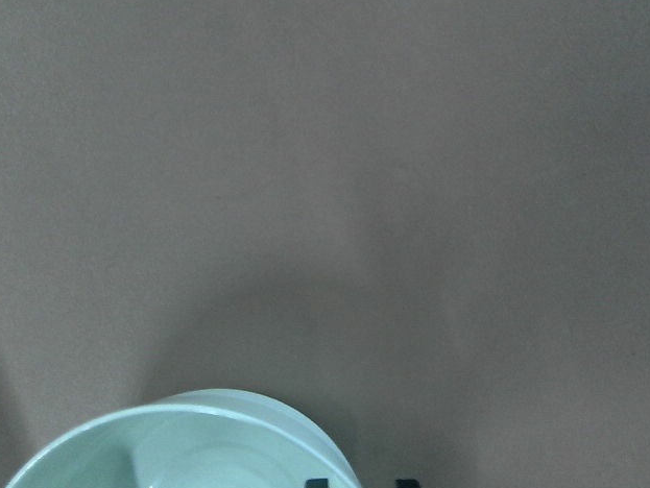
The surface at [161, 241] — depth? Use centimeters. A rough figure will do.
About 17 centimeters.
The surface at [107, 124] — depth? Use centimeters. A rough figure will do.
About 17 centimeters.
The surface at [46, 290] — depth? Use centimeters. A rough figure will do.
About 17 centimeters.
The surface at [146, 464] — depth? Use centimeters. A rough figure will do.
About 17 centimeters.
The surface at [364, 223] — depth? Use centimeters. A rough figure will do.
About 16 centimeters.
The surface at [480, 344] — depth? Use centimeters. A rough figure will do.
About 16 centimeters.
